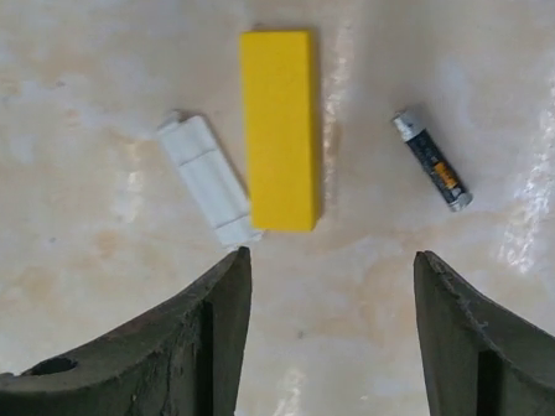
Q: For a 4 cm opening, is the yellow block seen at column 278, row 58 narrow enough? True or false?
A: true
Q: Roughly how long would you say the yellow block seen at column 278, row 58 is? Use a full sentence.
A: The estimated length of the yellow block seen at column 278, row 58 is 7.4 cm.
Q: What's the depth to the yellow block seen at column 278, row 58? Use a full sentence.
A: In this image, the depth of the yellow block seen at column 278, row 58 is roughly 18.9 cm.
